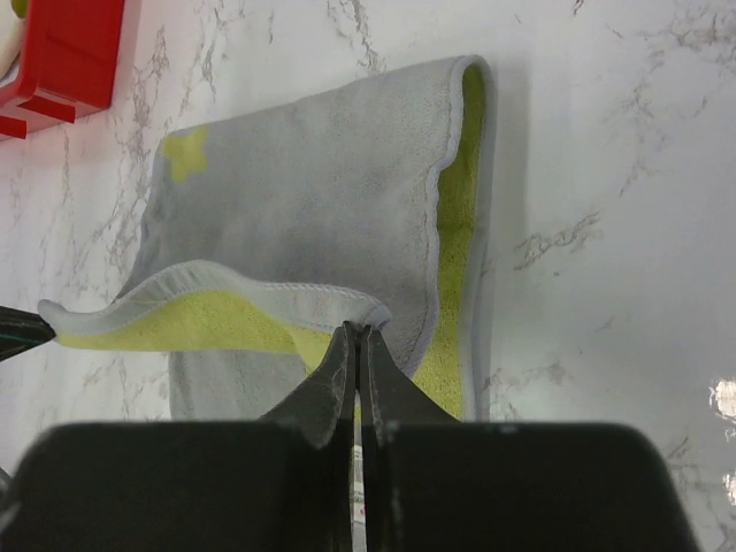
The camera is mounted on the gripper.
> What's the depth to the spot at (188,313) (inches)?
approximately 9.0 inches
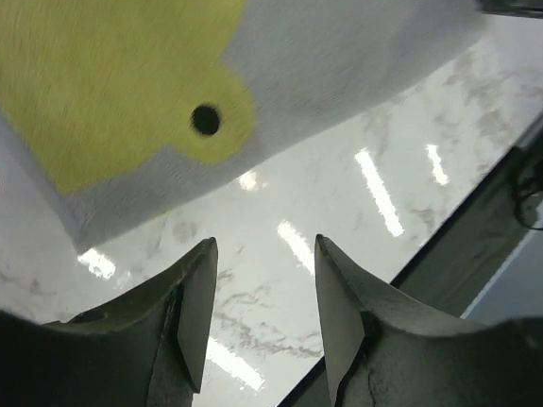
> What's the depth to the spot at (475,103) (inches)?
approximately 11.7 inches
